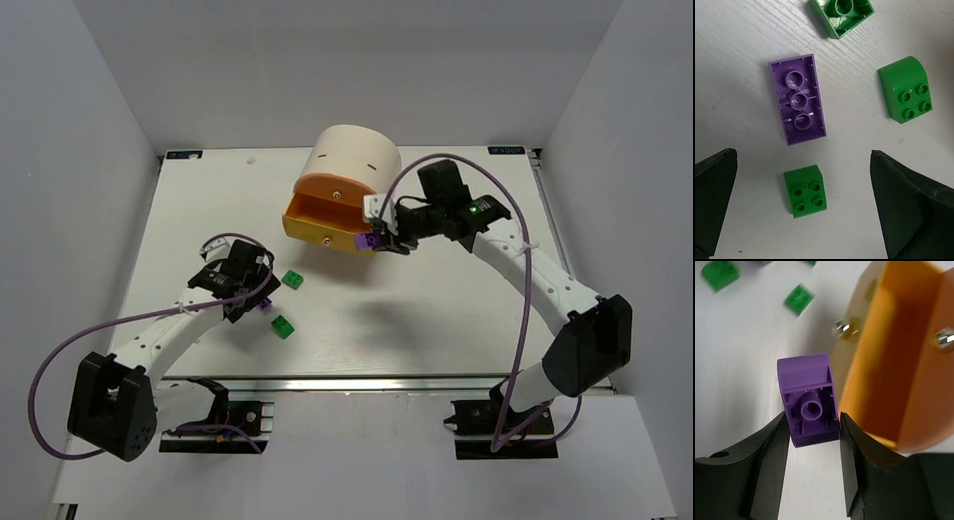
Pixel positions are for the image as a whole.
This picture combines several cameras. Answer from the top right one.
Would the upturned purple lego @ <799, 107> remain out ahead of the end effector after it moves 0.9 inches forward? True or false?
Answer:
True.
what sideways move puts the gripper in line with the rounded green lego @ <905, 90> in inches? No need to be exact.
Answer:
Right 3 inches.
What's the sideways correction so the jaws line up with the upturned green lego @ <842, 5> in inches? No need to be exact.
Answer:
Right 1 inch.
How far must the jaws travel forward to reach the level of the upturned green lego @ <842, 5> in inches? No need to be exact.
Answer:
4 inches.
